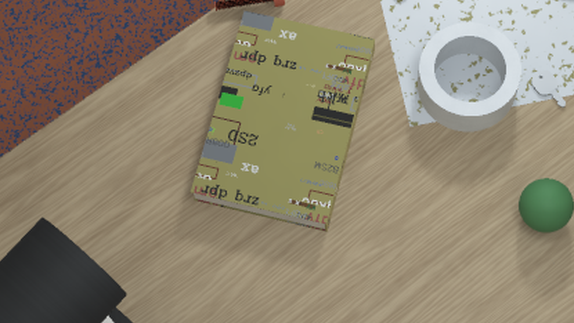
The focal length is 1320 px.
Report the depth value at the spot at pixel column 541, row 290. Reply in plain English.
The spot at pixel column 541, row 290 sits about 136 centimetres away.

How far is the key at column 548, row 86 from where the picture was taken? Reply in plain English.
Approximately 142 centimetres.

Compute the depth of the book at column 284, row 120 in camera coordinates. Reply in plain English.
Approximately 140 centimetres.

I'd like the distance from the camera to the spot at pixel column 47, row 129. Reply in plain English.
Maybe 144 centimetres.

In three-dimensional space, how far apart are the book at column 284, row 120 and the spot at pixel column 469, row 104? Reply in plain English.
Close to 20 centimetres.

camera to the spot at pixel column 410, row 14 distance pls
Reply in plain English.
Depth: 146 centimetres.

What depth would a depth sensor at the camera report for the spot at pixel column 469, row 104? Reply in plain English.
The depth is 137 centimetres.

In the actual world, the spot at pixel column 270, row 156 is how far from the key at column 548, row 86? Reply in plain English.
It comes to 31 centimetres.

